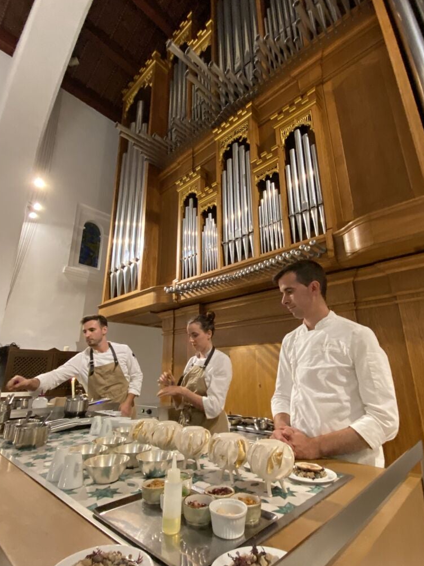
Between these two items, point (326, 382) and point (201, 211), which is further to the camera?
point (201, 211)

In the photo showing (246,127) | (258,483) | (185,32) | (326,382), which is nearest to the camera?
(258,483)

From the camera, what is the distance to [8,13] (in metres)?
5.51

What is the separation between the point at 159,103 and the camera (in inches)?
227

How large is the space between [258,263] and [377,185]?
127 centimetres

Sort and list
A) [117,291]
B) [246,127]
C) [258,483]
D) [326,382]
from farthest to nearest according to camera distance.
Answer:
[117,291], [246,127], [326,382], [258,483]

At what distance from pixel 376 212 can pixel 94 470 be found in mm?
2454

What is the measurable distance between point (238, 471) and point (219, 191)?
3331 millimetres

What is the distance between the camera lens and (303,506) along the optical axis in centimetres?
86

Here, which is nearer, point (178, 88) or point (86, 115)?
point (178, 88)

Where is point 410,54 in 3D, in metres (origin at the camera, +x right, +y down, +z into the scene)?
(1.72, -1.97, 2.62)

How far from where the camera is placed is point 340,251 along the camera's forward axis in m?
2.60

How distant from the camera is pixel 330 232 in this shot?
2666 millimetres

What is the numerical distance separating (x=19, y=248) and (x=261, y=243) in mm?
4724

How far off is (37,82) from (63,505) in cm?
379

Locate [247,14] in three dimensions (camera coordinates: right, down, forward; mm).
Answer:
(549, -4218, 4721)

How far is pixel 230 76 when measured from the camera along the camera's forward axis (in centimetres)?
391

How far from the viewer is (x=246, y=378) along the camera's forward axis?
141 inches

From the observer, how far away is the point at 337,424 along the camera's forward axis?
58.6 inches

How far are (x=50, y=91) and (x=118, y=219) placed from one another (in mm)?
2533

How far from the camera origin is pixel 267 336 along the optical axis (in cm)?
340

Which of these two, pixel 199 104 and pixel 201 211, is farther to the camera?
pixel 199 104

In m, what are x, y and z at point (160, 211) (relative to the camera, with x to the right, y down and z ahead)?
(-0.88, -1.22, 5.08)
